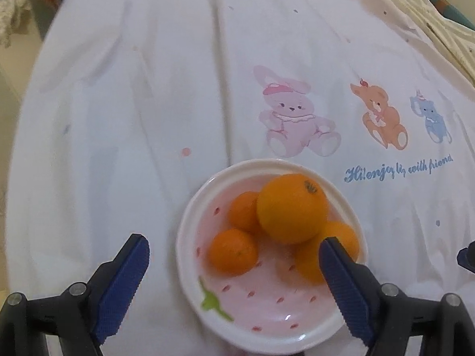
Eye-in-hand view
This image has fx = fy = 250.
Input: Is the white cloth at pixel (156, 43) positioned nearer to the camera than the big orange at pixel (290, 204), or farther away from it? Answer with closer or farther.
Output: Farther
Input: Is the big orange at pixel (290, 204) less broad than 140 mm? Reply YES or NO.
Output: YES
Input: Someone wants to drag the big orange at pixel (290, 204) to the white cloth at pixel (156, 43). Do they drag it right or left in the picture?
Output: Left
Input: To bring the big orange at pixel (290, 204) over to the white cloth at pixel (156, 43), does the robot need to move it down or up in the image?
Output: Up
